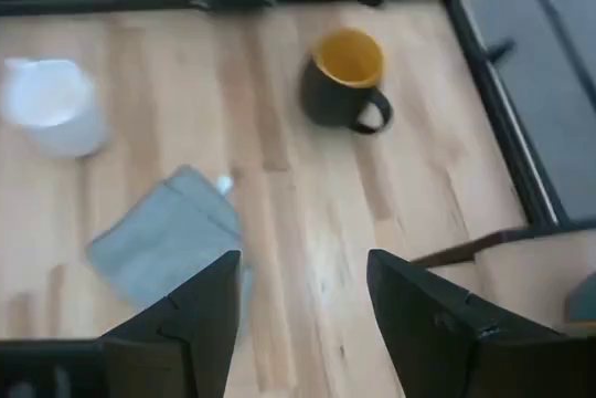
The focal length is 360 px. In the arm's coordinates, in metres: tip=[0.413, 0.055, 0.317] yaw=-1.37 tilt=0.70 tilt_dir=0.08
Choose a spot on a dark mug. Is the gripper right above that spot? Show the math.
Dark mug: at (341, 77)
Going straight down, the gripper lands at: (250, 311)
Error right in the picture ~ 0.104 m
Error up in the picture ~ 0.278 m
Picture right, in the arm's axes = (cos(yaw), sin(yaw)) = (cos(-1.37), sin(-1.37)) = (0.199, -0.980)
Picture up, in the arm's axes = (-sin(yaw), cos(yaw)) = (0.980, 0.199)
Move = error right * picture right + error up * picture up = 0.104 * (0.199, -0.980) + 0.278 * (0.980, 0.199) = (0.293, -0.047) m
Goal = tip + move = (0.413, 0.055) + (0.293, -0.047) = (0.706, 0.008) m
Distance to move = sqrt(0.293**2 + (-0.047)**2) = 0.297 m
Lined up (within 0.02 m)? 0.297 >= 0.02, so no
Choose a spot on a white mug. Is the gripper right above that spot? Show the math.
White mug: at (50, 104)
Going straight down, the gripper lands at: (250, 311)
Error right in the picture ~ -0.223 m
Error up in the picture ~ 0.207 m
Picture right, in the arm's axes = (cos(yaw), sin(yaw)) = (cos(-1.37), sin(-1.37)) = (0.199, -0.980)
Picture up, in the arm's axes = (-sin(yaw), cos(yaw)) = (0.980, 0.199)
Move = error right * picture right + error up * picture up = -0.223 * (0.199, -0.980) + 0.207 * (0.980, 0.199) = (0.158, 0.260) m
Goal = tip + move = (0.413, 0.055) + (0.158, 0.260) = (0.571, 0.315) m
Distance to move = sqrt(0.158**2 + 0.260**2) = 0.304 m
Lined up (within 0.02 m)? 0.304 >= 0.02, so no
